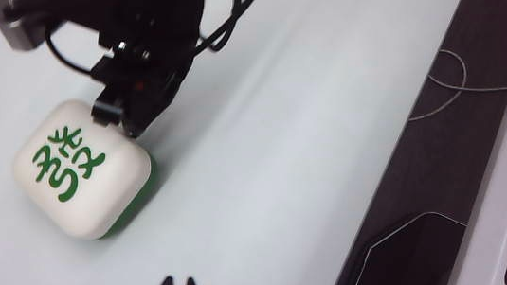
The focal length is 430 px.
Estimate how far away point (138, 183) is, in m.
0.351
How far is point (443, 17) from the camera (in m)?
0.450
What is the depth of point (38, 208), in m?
0.390
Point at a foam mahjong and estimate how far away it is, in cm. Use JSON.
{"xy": [78, 168], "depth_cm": 33.8}
